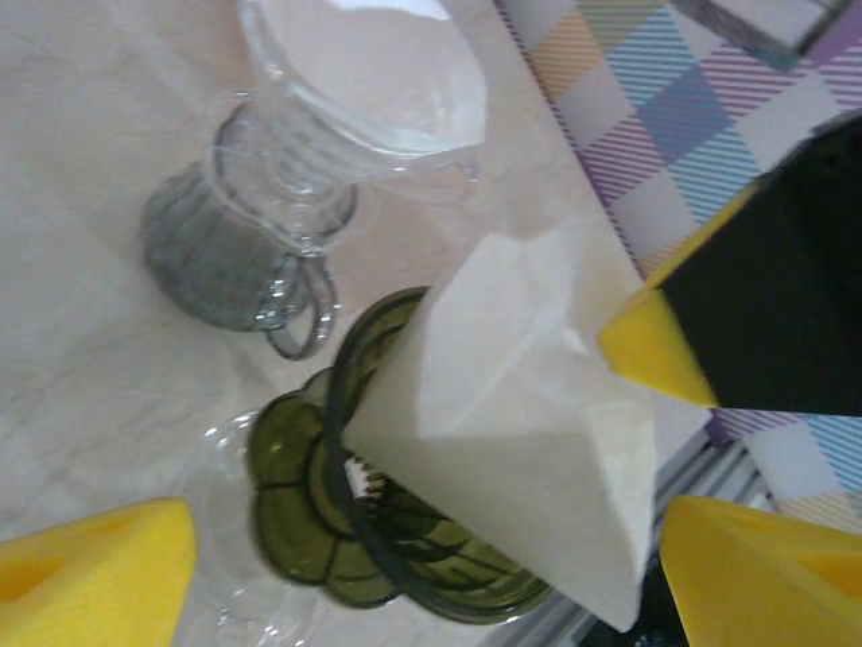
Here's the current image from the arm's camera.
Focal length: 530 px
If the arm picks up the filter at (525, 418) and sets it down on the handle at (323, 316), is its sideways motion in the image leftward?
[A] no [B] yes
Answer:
B
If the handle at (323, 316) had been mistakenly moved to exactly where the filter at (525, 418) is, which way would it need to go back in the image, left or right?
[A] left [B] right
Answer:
A
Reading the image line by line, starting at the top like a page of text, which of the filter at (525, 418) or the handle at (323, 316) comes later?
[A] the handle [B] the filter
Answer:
B
